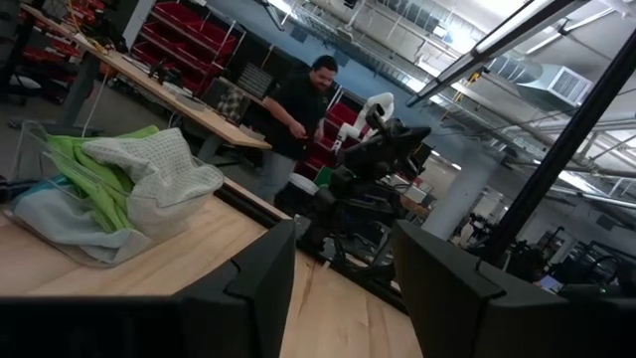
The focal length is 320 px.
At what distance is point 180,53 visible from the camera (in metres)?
4.39

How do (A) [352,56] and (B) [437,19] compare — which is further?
(A) [352,56]

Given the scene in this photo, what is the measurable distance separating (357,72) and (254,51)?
1.52 meters

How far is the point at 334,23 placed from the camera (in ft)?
15.07

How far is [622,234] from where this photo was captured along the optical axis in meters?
4.47

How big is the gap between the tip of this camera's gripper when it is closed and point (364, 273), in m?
0.70

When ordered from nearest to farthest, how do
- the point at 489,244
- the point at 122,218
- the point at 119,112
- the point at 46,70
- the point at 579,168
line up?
the point at 122,218
the point at 489,244
the point at 46,70
the point at 119,112
the point at 579,168

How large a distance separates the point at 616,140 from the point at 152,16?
6397 mm

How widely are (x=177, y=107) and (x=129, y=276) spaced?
6.081 ft

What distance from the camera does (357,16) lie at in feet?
14.57

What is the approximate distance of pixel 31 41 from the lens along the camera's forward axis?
2.67 metres

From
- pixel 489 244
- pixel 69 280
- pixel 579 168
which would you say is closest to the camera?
pixel 69 280

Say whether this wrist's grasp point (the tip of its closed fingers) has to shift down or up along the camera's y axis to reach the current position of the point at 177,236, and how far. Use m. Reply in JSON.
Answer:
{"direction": "down", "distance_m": 0.069}

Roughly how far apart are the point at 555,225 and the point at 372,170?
535.8 cm

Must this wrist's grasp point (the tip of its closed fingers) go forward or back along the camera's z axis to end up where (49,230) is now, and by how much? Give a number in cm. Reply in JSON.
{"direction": "forward", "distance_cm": 24.9}

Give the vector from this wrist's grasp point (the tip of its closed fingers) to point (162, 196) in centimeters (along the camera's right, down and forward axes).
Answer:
(-21.8, 0.0, 31.2)

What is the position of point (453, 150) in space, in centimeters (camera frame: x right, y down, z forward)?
(206.5, -48.5, 496.4)

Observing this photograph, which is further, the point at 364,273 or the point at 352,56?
the point at 352,56

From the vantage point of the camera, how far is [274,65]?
464.4cm

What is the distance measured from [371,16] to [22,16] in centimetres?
371.3

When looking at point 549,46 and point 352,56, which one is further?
point 352,56

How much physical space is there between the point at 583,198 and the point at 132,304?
20.088ft

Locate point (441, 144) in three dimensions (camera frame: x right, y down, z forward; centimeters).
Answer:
(188.0, -57.7, 496.5)

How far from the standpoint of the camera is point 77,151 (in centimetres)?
40.6

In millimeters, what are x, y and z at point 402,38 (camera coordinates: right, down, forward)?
(1147, -1990, 4436)

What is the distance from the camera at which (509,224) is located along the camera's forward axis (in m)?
0.73

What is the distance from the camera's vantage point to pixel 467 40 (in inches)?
142.92
